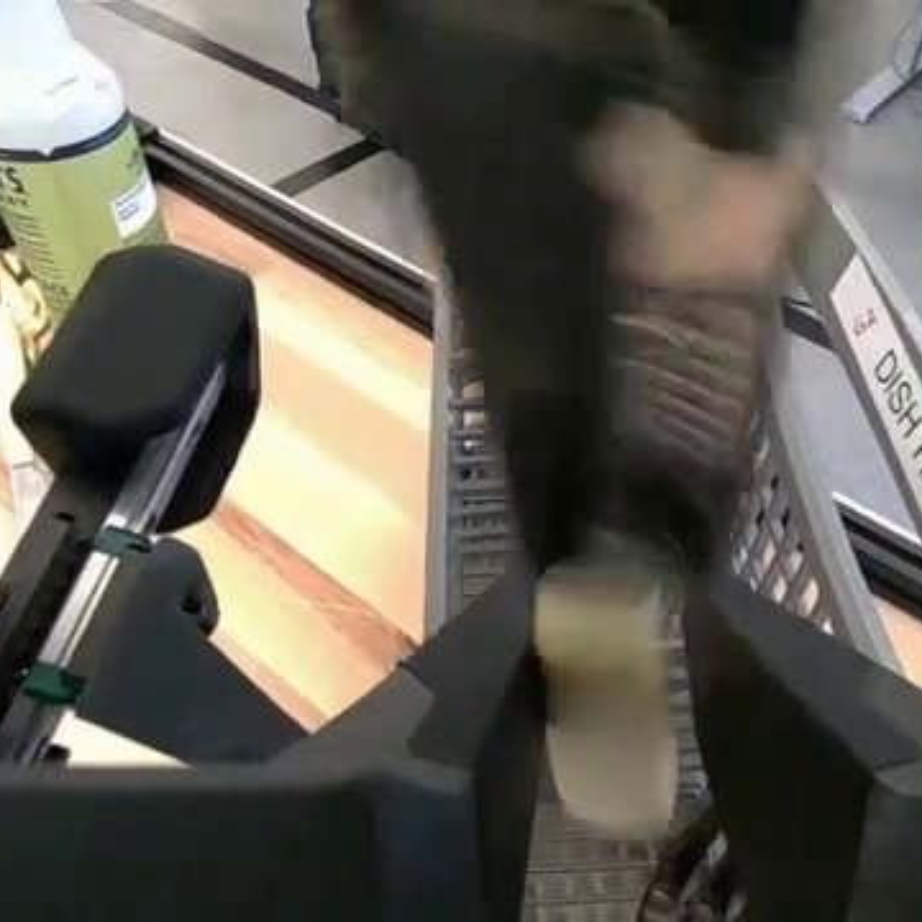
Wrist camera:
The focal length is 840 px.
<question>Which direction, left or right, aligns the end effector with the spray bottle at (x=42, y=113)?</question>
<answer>left</answer>
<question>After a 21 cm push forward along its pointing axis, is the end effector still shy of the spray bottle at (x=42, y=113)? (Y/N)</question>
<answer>Y</answer>
